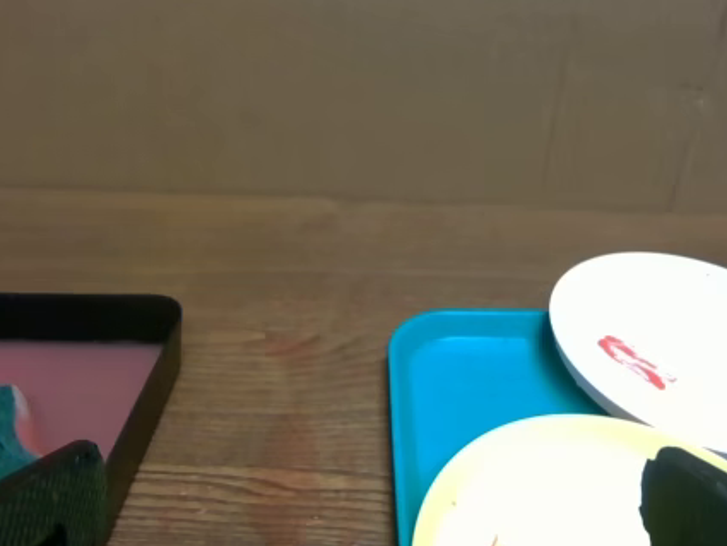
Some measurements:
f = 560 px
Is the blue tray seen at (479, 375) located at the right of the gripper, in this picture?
Yes

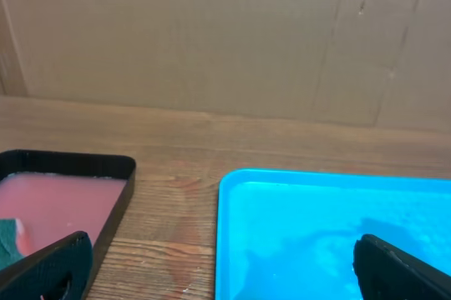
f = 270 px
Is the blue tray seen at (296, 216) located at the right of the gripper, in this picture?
Yes

